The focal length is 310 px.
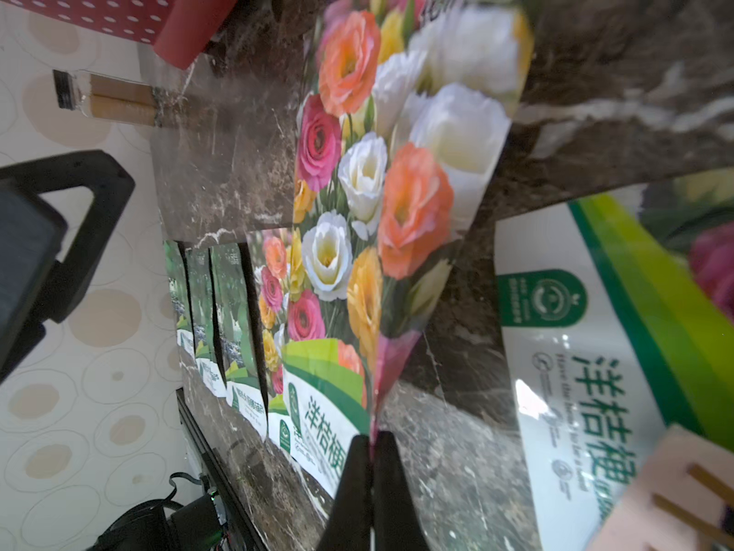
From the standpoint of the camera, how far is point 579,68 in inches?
3.30

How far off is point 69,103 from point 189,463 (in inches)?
25.06

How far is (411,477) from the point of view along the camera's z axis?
156mm

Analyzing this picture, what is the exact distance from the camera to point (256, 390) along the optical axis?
0.30 m

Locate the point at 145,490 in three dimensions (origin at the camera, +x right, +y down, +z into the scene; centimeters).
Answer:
(-47.5, 42.9, 67.4)

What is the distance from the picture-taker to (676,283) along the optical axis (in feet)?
0.24

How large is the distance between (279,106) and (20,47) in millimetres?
589

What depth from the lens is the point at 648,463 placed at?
0.267 ft

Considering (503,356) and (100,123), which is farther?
(100,123)

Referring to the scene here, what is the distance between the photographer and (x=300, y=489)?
0.26m

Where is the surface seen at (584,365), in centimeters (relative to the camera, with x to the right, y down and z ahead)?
(6.4, 2.5, 9.0)

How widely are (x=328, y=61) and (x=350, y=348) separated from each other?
9.9 centimetres

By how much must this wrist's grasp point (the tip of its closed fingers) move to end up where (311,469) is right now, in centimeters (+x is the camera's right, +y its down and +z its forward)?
(-4.5, 8.9, 14.4)

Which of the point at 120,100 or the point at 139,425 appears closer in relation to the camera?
the point at 120,100

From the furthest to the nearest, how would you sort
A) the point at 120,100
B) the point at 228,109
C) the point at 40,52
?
the point at 40,52
the point at 120,100
the point at 228,109

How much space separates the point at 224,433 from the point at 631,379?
474 millimetres

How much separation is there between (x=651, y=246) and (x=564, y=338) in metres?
0.03

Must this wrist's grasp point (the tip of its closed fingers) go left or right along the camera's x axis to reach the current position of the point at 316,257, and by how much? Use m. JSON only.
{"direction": "left", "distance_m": 0.023}

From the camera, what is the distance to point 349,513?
0.211 feet

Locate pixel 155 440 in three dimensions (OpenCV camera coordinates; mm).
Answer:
(-453, 329, 674)

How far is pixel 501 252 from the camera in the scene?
105 millimetres

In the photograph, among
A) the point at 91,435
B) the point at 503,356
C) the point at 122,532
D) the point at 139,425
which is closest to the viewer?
the point at 503,356

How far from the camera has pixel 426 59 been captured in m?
0.07

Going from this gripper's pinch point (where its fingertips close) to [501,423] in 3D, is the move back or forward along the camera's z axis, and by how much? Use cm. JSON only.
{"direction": "forward", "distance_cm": 1.9}

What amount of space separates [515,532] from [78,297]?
0.692 feet

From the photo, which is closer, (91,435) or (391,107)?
(391,107)

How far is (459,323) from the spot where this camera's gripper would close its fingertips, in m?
0.05
